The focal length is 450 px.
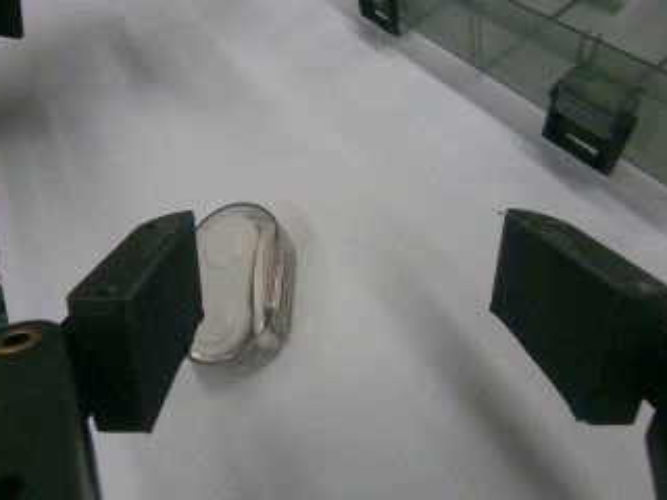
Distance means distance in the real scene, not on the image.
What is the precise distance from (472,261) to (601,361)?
8.4 cm

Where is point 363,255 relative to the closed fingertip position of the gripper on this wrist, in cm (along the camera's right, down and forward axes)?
(0.7, -0.7, 5.7)

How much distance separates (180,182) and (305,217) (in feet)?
0.241

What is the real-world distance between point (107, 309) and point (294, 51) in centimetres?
20.6

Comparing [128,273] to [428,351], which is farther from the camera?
[428,351]

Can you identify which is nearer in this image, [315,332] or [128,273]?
[128,273]

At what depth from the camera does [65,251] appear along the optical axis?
0.220m

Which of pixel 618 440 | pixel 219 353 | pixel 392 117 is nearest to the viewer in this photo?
pixel 618 440

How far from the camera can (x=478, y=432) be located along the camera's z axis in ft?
0.433

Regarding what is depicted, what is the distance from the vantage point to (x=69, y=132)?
10.58 inches

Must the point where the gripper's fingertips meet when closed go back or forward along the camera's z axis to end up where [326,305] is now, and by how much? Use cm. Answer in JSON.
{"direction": "forward", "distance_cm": 5.2}

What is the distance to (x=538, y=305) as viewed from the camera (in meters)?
0.089

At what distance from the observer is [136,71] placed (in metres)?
0.276

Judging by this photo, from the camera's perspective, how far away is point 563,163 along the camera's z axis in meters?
0.164

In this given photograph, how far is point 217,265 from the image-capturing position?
6.49 inches

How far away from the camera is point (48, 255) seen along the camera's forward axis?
222 millimetres

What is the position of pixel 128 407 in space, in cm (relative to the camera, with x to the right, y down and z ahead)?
(-3.4, 2.6, 7.3)

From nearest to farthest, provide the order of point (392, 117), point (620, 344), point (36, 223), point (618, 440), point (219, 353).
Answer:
point (620, 344) < point (618, 440) < point (219, 353) < point (392, 117) < point (36, 223)

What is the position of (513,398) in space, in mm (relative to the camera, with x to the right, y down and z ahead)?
(52, 43, 133)

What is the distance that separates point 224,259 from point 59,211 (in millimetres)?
130

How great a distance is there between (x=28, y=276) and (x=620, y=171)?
26.1cm

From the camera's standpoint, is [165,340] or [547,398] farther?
[547,398]

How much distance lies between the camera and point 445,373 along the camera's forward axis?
142 millimetres

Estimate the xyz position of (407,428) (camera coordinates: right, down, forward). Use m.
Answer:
(0.022, 0.054, 0.138)

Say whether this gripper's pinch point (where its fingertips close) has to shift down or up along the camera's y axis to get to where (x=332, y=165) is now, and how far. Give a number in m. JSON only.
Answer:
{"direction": "up", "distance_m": 0.045}

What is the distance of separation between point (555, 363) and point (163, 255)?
0.075 meters

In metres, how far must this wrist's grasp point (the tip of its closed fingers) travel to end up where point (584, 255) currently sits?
0.052
